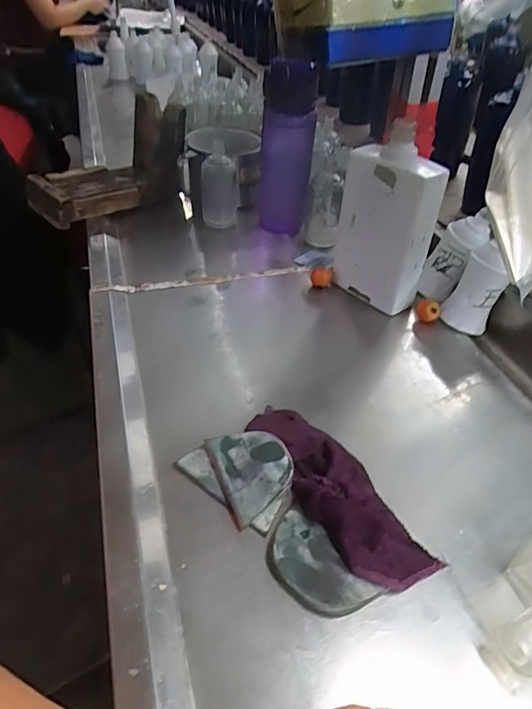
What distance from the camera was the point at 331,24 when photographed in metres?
0.449

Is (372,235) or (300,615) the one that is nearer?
(300,615)

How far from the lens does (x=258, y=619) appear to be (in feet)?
1.072

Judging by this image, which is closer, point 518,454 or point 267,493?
point 267,493

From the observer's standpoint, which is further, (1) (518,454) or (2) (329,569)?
(1) (518,454)

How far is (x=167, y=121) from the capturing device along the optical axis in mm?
823

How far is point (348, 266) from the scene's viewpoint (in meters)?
0.619

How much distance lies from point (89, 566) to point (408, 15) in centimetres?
95.2

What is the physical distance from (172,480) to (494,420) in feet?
1.018

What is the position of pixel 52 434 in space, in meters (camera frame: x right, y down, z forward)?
(-0.519, 0.195, 1.196)

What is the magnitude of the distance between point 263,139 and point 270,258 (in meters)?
0.169

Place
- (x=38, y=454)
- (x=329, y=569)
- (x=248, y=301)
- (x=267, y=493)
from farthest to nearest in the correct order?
(x=38, y=454) → (x=248, y=301) → (x=267, y=493) → (x=329, y=569)

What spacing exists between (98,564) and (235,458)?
647 millimetres

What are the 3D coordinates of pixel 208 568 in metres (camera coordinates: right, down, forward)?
(-0.041, 0.154, 0.353)

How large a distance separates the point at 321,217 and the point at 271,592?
563 mm

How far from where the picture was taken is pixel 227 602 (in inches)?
13.18

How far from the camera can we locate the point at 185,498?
0.397 meters

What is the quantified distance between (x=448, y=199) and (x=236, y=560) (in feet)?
2.585

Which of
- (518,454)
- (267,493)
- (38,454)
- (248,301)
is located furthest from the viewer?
(38,454)

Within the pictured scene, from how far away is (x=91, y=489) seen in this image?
3.458 feet

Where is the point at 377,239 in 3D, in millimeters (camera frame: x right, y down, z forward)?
(131, -134, 575)

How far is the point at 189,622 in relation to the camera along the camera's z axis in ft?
1.068

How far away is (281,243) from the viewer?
2.434ft
